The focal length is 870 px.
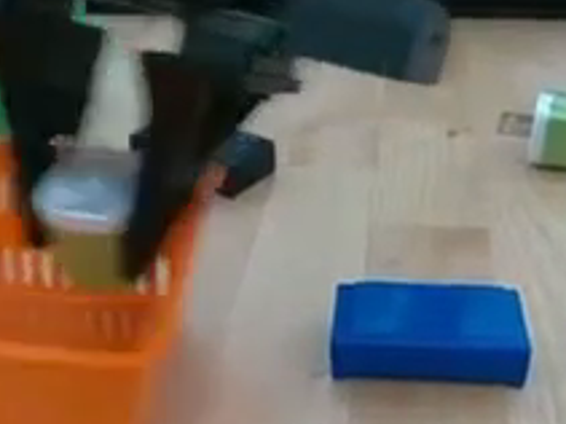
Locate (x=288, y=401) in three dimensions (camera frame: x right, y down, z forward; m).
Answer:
(0.002, 0.060, 0.270)

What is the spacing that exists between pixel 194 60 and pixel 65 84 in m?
0.06

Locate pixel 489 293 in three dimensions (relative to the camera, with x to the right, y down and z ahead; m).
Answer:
(0.069, 0.028, 0.290)

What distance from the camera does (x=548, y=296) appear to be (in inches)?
12.41

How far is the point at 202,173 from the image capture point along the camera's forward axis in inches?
10.18

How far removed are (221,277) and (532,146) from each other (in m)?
0.16

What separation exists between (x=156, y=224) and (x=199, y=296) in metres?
0.08

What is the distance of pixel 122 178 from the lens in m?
0.27

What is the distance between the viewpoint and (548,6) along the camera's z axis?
592mm

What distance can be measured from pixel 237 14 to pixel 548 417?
5.85 inches

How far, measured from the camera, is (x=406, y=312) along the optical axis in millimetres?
282

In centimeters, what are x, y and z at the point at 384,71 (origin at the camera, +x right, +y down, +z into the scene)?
(2.4, -3.2, 20.7)

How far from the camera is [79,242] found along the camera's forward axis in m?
0.26

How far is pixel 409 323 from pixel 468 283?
56mm

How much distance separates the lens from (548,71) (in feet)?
1.67

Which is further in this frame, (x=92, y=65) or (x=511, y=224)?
(x=511, y=224)

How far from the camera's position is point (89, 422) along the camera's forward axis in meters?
0.22

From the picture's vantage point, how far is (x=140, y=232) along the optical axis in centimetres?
25.2

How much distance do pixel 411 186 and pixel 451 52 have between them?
175 mm
